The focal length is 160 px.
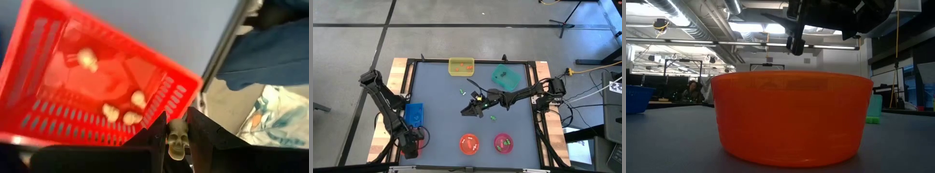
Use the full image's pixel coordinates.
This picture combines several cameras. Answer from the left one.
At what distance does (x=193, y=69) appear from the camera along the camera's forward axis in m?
0.23

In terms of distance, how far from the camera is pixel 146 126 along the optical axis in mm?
217

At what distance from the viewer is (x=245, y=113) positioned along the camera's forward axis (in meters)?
1.22

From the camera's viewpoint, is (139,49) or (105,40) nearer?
(139,49)

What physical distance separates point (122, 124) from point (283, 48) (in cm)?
49.1

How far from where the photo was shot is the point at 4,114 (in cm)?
12.4

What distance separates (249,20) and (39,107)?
2.006 ft

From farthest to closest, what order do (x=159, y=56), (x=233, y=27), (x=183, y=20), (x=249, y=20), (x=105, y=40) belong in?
(x=249, y=20)
(x=233, y=27)
(x=183, y=20)
(x=105, y=40)
(x=159, y=56)

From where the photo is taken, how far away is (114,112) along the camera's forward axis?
0.20 m

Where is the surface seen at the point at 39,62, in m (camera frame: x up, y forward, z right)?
(0.024, 0.143, -0.107)

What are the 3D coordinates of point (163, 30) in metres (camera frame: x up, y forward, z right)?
(0.071, 0.191, 0.010)

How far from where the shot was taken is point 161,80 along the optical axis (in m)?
0.20

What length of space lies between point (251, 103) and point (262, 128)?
0.35 metres

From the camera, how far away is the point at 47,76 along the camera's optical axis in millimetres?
163

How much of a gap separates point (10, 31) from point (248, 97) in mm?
1309

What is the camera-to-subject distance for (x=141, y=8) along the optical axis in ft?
0.56

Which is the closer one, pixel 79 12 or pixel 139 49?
pixel 79 12

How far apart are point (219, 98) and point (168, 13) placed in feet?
3.21

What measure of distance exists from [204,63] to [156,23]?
95 mm

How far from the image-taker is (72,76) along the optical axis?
17.2 cm

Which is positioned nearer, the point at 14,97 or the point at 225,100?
the point at 14,97

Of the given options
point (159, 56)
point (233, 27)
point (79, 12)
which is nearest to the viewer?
point (79, 12)

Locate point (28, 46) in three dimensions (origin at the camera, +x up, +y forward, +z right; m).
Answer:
(0.031, 0.113, -0.093)
